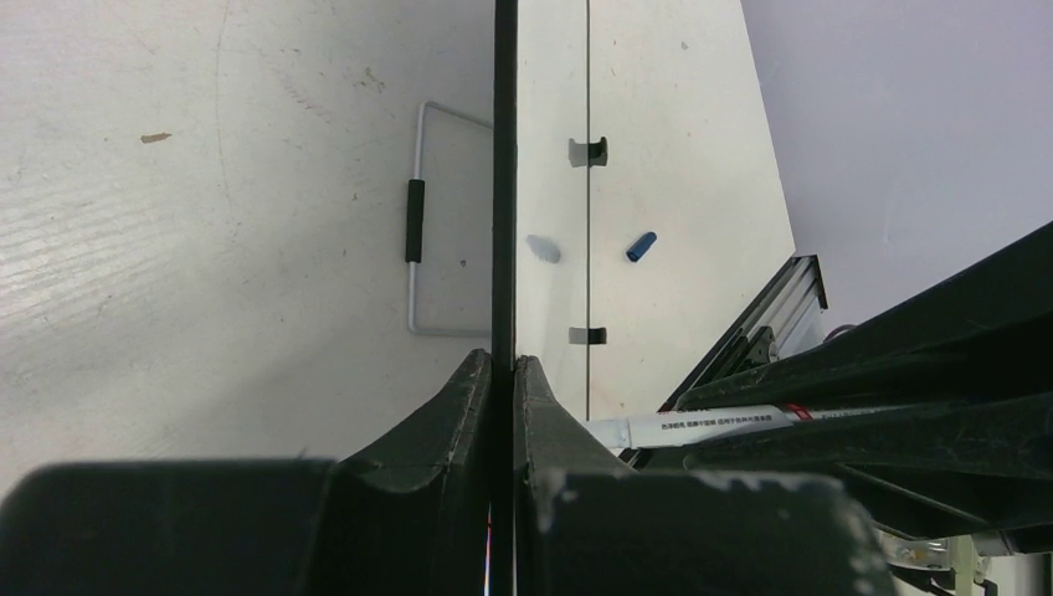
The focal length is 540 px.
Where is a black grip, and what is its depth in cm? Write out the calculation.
Pixel: (415, 211)
Opposite edges: (413, 261), (417, 179)
Size in the image = √((417 − 413)² + (261 − 179)²) = 82 px
True size ≈ 5.3 cm
Depth = focal length × true size ÷ size in the image = 540 × 5.3 ÷ 82 = 34.9 cm
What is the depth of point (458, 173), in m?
0.370
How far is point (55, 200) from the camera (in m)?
0.224
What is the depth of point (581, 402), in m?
0.450
